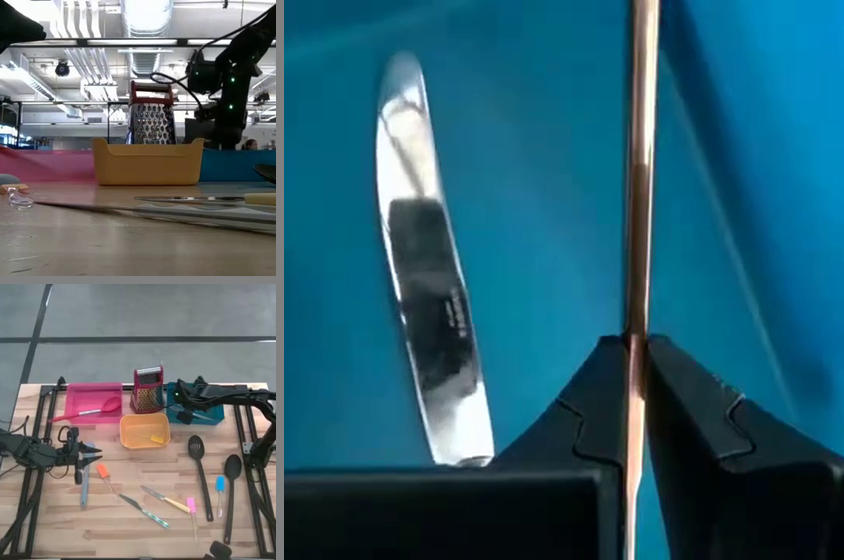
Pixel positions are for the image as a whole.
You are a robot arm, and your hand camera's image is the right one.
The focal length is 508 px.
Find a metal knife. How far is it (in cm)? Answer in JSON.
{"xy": [423, 273], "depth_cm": 14.2}
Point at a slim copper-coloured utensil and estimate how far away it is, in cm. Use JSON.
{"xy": [637, 303], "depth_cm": 9.9}
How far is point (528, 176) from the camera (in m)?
0.156
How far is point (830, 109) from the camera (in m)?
0.148
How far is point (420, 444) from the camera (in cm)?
14.6
